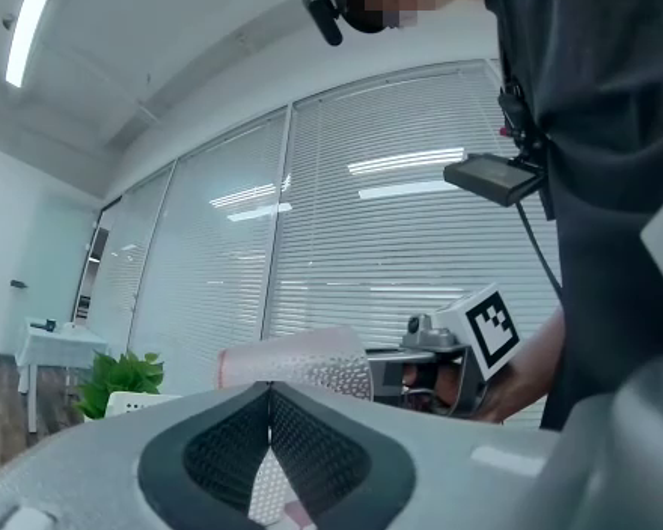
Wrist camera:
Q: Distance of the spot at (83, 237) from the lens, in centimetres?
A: 190.3 centimetres
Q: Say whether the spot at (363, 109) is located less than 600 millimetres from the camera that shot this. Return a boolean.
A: false
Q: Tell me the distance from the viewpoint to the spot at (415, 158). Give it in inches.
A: 34.2 inches
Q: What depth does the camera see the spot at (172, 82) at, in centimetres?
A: 173.1 centimetres
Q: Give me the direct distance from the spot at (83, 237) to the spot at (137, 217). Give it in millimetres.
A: 1633 millimetres
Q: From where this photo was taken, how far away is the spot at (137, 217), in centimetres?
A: 152.0 centimetres
